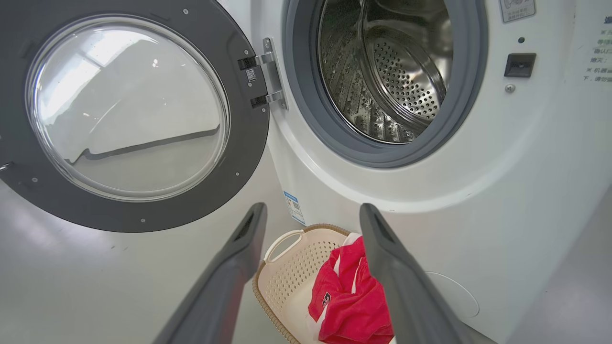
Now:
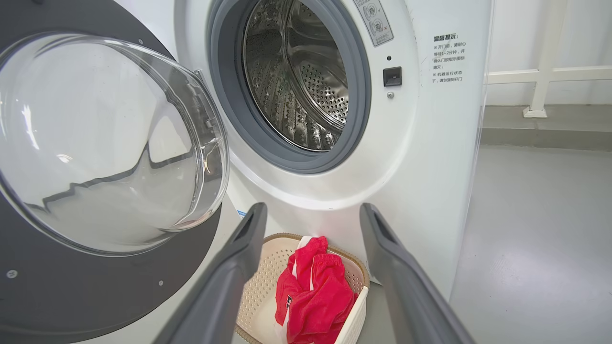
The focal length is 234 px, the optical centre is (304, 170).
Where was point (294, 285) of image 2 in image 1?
[334, 283]
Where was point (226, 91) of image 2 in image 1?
[295, 63]
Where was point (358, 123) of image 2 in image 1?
[455, 117]
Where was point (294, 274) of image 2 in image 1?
[336, 271]
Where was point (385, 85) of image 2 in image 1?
[506, 74]
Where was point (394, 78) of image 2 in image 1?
[520, 67]
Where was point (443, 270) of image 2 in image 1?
[518, 309]
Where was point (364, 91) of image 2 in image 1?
[474, 78]
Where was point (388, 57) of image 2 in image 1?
[520, 39]
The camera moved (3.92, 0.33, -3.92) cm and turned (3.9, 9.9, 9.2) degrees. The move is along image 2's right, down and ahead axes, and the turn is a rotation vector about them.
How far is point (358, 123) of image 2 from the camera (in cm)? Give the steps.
In image 1: (455, 117)
Lens distortion: small
Corrected for the turn = (455, 117) rotated by (-3.9, -9.9, -9.2) degrees = (394, 119)
Disparity in x = 394 - 358 = 36 px
Pixels from centre = 394 - 304 = 90 px
Depth = (focal length · move right - pixels from centre · move ahead) / disparity = (234 · 3.92 - 90 · (-3.92)) / 36 = (917.28 - (-352.8)) / 36 = 1270.08 / 36 = 35.3 cm
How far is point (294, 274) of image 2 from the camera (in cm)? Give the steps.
In image 1: (336, 271)
Lens distortion: small
Corrected for the turn = (336, 271) rotated by (-3.9, -9.9, -9.2) degrees = (313, 285)
Disparity in x = 313 - 294 = 19 px
Pixels from centre = 313 - 304 = 9 px
Depth = (focal length · move right - pixels from centre · move ahead) / disparity = (234 · 3.92 - 9 · (-3.92)) / 19 = (917.28 - (-35.28)) / 19 = 952.56 / 19 = 50.1 cm
